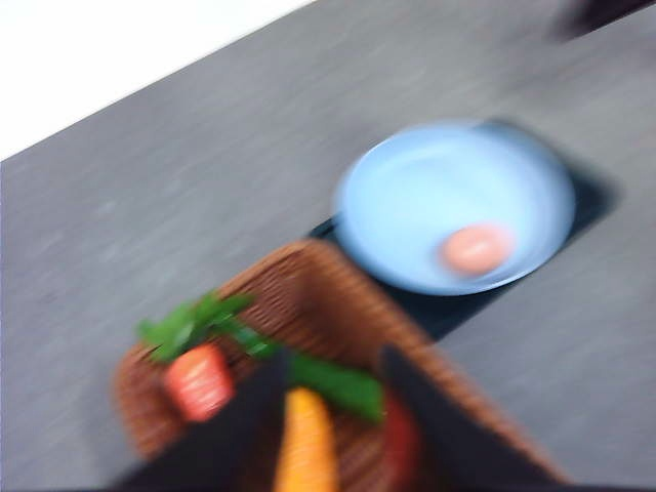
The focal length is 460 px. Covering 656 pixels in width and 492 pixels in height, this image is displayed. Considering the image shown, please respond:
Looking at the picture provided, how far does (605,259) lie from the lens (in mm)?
413

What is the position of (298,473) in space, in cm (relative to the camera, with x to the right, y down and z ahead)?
(-2.7, 14.4, 29.6)

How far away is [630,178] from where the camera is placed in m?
0.461

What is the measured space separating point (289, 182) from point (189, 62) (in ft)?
1.072

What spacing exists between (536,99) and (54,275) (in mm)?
578

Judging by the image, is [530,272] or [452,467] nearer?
[452,467]

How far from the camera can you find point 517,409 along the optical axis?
13.83 inches

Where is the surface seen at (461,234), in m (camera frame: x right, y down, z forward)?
(0.110, -0.010, 0.423)

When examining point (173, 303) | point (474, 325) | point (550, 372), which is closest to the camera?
point (550, 372)

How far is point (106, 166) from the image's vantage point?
608mm

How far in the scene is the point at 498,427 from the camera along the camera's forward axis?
287mm

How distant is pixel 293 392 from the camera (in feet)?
1.076

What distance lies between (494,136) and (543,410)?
0.300m

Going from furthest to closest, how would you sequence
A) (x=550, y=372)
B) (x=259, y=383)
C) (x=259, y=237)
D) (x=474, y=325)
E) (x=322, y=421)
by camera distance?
(x=259, y=237)
(x=474, y=325)
(x=550, y=372)
(x=322, y=421)
(x=259, y=383)

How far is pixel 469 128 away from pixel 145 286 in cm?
39.0

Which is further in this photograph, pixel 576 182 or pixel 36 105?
pixel 36 105

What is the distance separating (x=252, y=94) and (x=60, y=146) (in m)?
0.276

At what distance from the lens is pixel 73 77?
0.630 metres

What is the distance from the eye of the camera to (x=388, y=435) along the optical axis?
0.379ft

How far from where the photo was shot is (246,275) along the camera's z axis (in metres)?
0.382

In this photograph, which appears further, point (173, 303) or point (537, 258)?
point (173, 303)

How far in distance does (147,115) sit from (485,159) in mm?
468

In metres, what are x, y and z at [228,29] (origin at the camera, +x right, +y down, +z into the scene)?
(-0.174, -0.333, 0.720)
